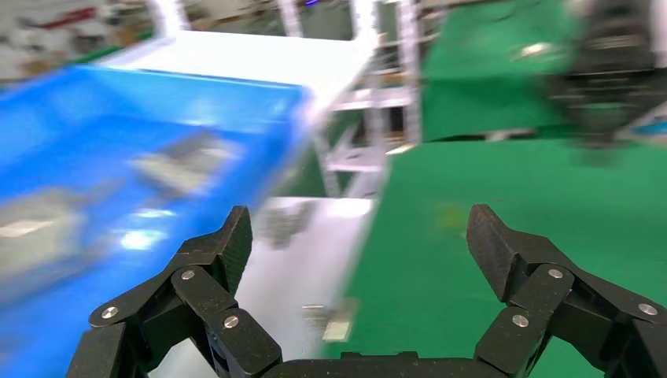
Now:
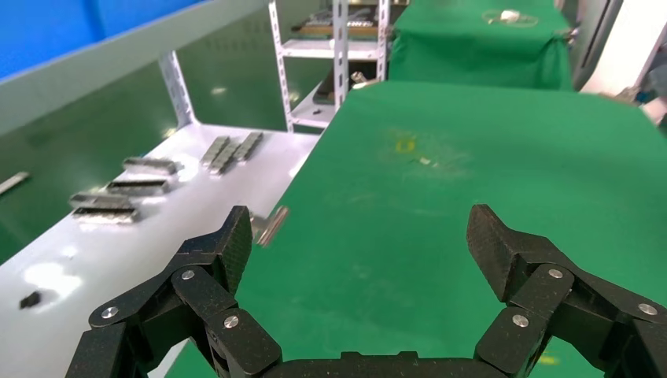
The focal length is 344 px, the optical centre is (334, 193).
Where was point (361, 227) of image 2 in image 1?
[425, 317]
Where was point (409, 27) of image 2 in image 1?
[436, 74]
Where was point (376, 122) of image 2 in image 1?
[422, 193]
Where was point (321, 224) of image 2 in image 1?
[387, 314]
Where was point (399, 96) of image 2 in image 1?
[439, 161]
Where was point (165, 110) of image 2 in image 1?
hidden
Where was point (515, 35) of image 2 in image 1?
[545, 72]
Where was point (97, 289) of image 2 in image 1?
out of view
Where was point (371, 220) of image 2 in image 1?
[434, 308]
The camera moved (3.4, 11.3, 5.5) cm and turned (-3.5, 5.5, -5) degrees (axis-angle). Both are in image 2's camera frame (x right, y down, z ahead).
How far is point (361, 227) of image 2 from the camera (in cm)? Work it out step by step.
Same point in image 1: (425, 317)
Lens distortion: small
Without the rotation = (425, 317) rotated by (3.5, -5.5, 5) degrees = (379, 297)
Disparity in y = 297 - 227 = 70 px
Pixels from centre = 297 - 193 = 104 px
Depth = (focal length * move down - pixels from centre * move ahead) / disparity = (344 * 11.3 - 104 * 5.5) / 70 = (3887.2 - 572) / 70 = 3315.2 / 70 = 47.4 cm
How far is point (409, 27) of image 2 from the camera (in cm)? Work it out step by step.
Same point in image 1: (436, 74)
Lens distortion: small
Without the rotation = (436, 74) rotated by (3.5, -5.5, 5) degrees = (414, 61)
Disparity in y = 61 - 27 = 34 px
Pixels from centre = 61 - 193 = -132 px
Depth = (focal length * move down - pixels from centre * move ahead) / disparity = (344 * 11.3 - (-132) * 5.5) / 34 = (3887.2 - (-726)) / 34 = 4613.2 / 34 = 135.7 cm
